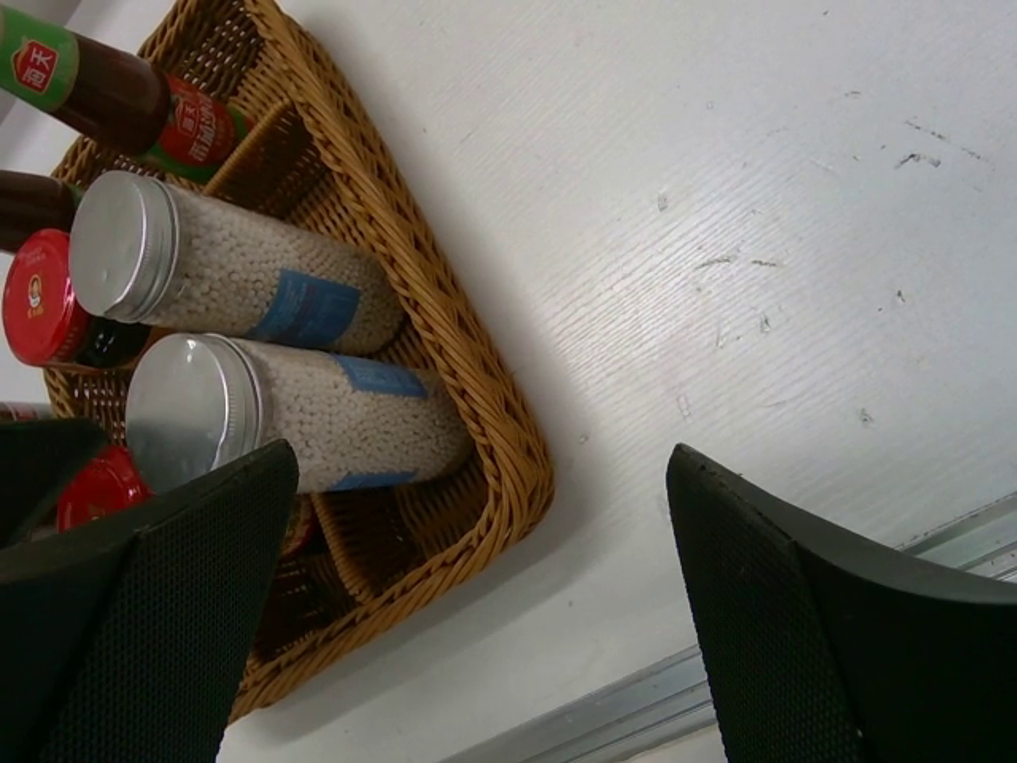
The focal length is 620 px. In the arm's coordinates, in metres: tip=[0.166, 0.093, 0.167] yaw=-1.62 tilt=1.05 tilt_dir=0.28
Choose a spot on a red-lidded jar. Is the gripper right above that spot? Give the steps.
Red-lidded jar: pixel (51, 333)
Spot straight below the gripper: (664, 449)
Error right in the image ~ -0.241 m
Error up in the image ~ 0.050 m
Image right, in the arm's axes = (cos(yaw), sin(yaw)) = (cos(-1.62), sin(-1.62)) = (-0.049, -0.999)
Image up, in the arm's axes = (-sin(yaw), cos(yaw)) = (0.999, -0.049)
Move = error right * image right + error up * image up = -0.241 * (-0.049, -0.999) + 0.050 * (0.999, -0.049) = (0.062, 0.238) m
Goal = tip + move = (0.166, 0.093) + (0.062, 0.238) = (0.228, 0.331) m
Distance to move = sqrt(0.062**2 + 0.238**2) = 0.246 m
Lined up (within 0.02 m)? 0.246 >= 0.02, so no
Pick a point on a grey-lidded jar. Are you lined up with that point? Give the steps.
Grey-lidded jar: pixel (164, 255)
Spot straight below the gripper: (664, 449)
Error right in the image ~ -0.145 m
Error up in the image ~ 0.072 m
Image right, in the arm's axes = (cos(yaw), sin(yaw)) = (cos(-1.62), sin(-1.62)) = (-0.049, -0.999)
Image up, in the arm's axes = (-sin(yaw), cos(yaw)) = (0.999, -0.049)
Move = error right * image right + error up * image up = -0.145 * (-0.049, -0.999) + 0.072 * (0.999, -0.049) = (0.079, 0.141) m
Goal = tip + move = (0.166, 0.093) + (0.079, 0.141) = (0.245, 0.234) m
Distance to move = sqrt(0.079**2 + 0.141**2) = 0.162 m
Lined up (within 0.02 m)? 0.162 >= 0.02, so no
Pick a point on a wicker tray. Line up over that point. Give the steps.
Wicker tray: pixel (369, 563)
Spot straight below the gripper: (664, 449)
Error right in the image ~ -0.132 m
Error up in the image ~ -0.058 m
Image right, in the arm's axes = (cos(yaw), sin(yaw)) = (cos(-1.62), sin(-1.62)) = (-0.049, -0.999)
Image up, in the arm's axes = (-sin(yaw), cos(yaw)) = (0.999, -0.049)
Move = error right * image right + error up * image up = -0.132 * (-0.049, -0.999) + (-0.058) * (0.999, -0.049) = (-0.051, 0.135) m
Goal = tip + move = (0.166, 0.093) + (-0.051, 0.135) = (0.115, 0.228) m
Distance to move = sqrt((-0.051)**2 + 0.135**2) = 0.144 m
Lined up to begin with (within 0.02 m)? 0.144 >= 0.02, so no
